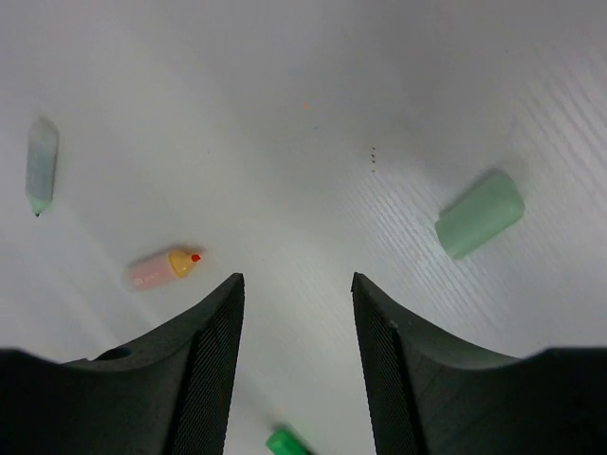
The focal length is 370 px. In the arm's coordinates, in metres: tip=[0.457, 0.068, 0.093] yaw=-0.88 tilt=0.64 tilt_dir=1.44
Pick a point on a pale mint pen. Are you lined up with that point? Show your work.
Pale mint pen: pixel (43, 137)
Where the gripper would land if lowered vertically: (361, 213)
Error right in the picture ≈ -0.284 m
Error up in the picture ≈ 0.026 m
Picture right, in the arm's axes = (cos(yaw), sin(yaw)) = (cos(-0.88), sin(-0.88)) = (0.637, -0.771)
Picture up, in the arm's axes = (-sin(yaw), cos(yaw)) = (0.771, 0.637)
Move = error right · picture right + error up · picture up = -0.284 · (0.637, -0.771) + 0.026 · (0.771, 0.637) = (-0.161, 0.236) m
New position = tip + move = (0.457, 0.068) + (-0.161, 0.236) = (0.296, 0.304) m
Length of the move = √((-0.161)² + 0.236²) = 0.286 m
Lined up (within 0.02 m)? 0.286 ≥ 0.02, so no
